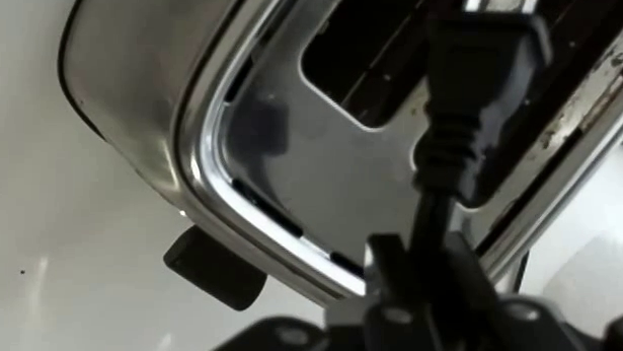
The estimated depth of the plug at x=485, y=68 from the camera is 158 mm.
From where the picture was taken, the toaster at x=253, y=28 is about 209 mm away.
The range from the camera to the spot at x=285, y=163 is 229 mm.
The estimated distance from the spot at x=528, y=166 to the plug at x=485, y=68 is 108 mm.
